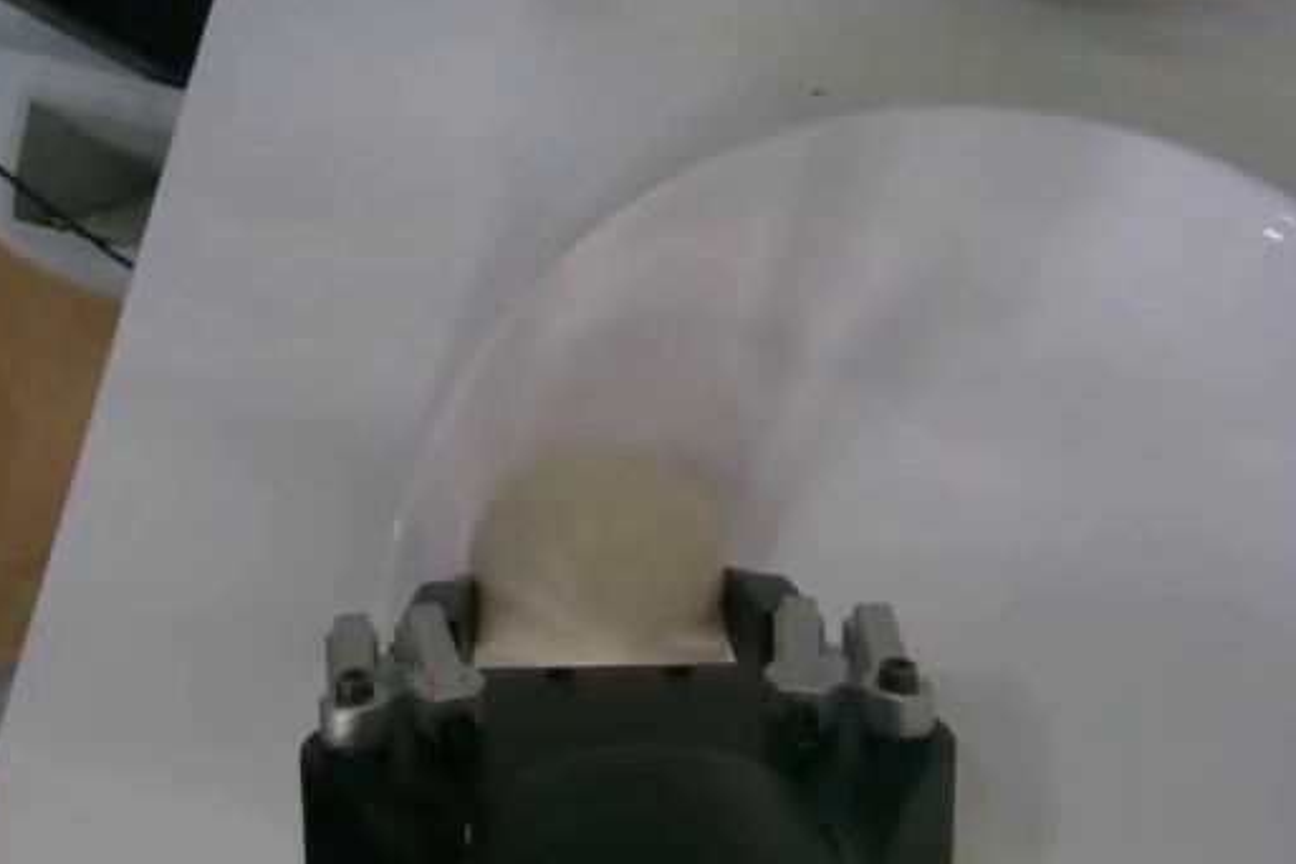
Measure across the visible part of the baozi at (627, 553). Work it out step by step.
Real span ≈ 6.9 cm
Endpoints: (470, 560), (723, 550)
Apparent span = √((723 − 470)² + (560 − 550)²) = 253 px
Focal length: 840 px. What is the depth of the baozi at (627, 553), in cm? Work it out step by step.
Depth = focal length × real span / apparent span = 840 × 6.9 / 253 = 22.9 cm
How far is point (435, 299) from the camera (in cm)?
26.6
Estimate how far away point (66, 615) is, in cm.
27.1
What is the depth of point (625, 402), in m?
0.245
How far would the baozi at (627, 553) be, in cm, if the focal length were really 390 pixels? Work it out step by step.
Depth = focal length × real span / apparent span = 390 × 6.9 / 253 = 10.6 cm
